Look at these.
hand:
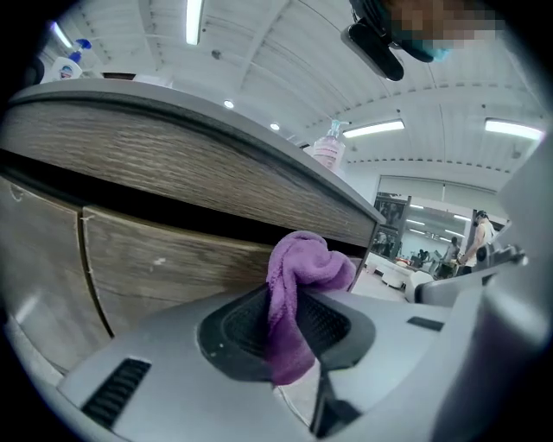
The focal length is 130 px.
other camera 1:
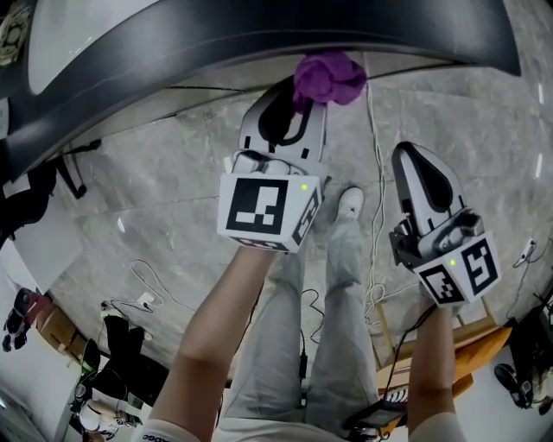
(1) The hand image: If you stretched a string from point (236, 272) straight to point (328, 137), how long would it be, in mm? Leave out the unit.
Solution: 310
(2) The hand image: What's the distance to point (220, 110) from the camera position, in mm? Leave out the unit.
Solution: 63
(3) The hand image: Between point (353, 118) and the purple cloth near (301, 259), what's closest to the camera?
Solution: purple cloth near (301, 259)
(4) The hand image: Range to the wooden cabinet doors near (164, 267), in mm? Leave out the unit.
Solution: 78
